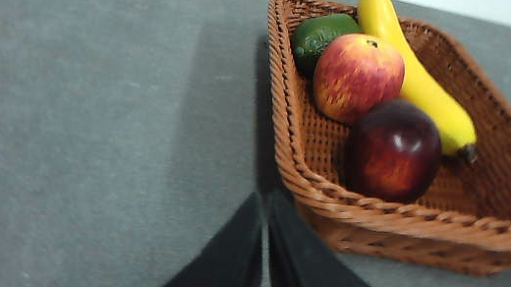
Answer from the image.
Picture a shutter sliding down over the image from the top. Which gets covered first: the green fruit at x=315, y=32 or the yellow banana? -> the green fruit
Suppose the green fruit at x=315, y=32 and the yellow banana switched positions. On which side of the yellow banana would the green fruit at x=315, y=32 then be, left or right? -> right
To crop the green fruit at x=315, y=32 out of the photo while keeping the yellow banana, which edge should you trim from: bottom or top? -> top
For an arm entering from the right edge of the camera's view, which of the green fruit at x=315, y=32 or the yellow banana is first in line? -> the yellow banana
